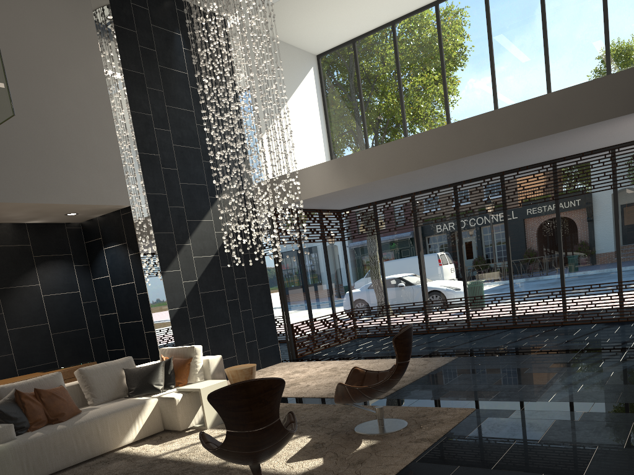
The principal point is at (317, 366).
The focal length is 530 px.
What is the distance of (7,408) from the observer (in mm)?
4866

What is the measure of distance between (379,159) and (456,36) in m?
3.22

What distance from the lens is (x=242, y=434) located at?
10.4 feet

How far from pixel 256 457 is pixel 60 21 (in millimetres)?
6525

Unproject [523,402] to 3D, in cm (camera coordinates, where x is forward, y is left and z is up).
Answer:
(507, -196, -35)

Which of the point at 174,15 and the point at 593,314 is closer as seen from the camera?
the point at 174,15

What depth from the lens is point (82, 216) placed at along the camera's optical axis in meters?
7.71

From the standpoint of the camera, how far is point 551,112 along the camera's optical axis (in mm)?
6772

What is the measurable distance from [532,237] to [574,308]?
1.45 m

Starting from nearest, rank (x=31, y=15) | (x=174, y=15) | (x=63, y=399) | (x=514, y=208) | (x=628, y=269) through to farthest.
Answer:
(x=63, y=399) < (x=31, y=15) < (x=174, y=15) < (x=628, y=269) < (x=514, y=208)

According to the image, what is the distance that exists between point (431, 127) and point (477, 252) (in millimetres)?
2486

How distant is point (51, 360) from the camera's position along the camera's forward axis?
7.76m

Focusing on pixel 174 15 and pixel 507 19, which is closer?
pixel 174 15

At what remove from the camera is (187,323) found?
8.16 m

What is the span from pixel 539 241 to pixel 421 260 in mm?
2239

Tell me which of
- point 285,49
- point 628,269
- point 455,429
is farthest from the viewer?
point 285,49

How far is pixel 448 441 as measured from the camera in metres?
4.30

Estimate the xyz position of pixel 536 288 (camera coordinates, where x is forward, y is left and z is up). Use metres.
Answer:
(9.53, -3.92, 1.38)

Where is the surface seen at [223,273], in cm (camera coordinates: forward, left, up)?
(879, 153, 151)

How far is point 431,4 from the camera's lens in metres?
9.50

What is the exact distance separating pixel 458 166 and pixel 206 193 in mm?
3951

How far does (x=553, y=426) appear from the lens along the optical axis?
4296 millimetres

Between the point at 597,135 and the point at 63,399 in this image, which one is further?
the point at 597,135
